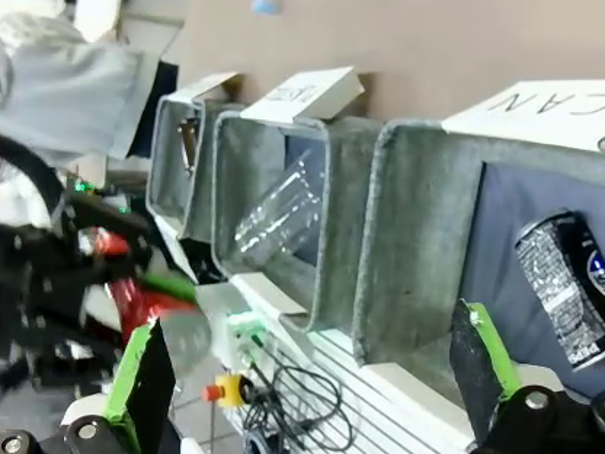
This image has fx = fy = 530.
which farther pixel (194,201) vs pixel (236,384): Pixel (236,384).
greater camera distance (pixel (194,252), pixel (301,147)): Pixel (194,252).
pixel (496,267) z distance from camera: 44.3cm.
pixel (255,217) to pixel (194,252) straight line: 17.9cm.
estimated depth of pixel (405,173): 44.9cm.
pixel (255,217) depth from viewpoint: 75.8cm.
